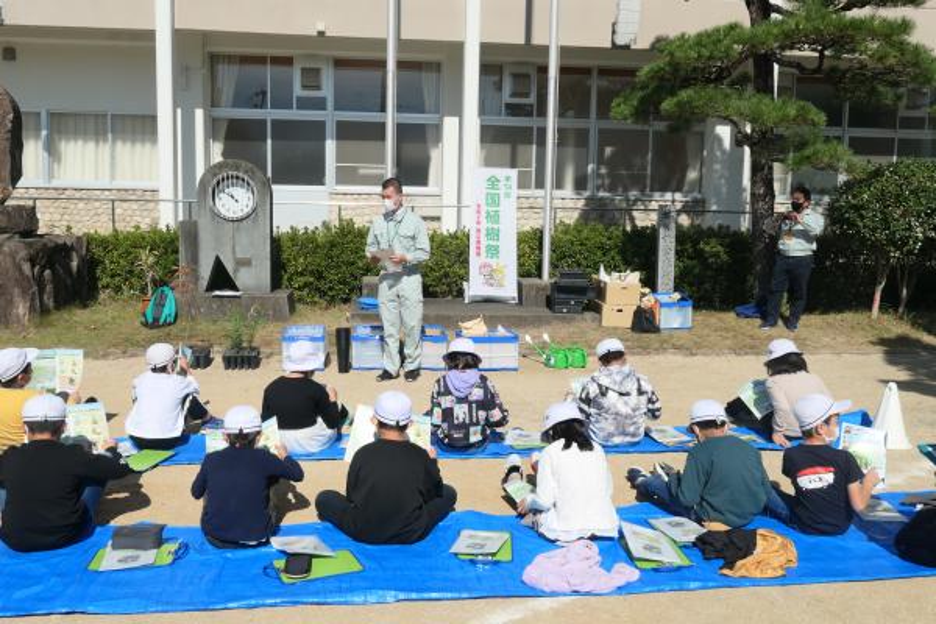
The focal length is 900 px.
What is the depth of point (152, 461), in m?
6.789
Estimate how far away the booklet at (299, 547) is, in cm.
496.5
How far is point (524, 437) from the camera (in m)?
7.426
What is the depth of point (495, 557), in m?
5.070
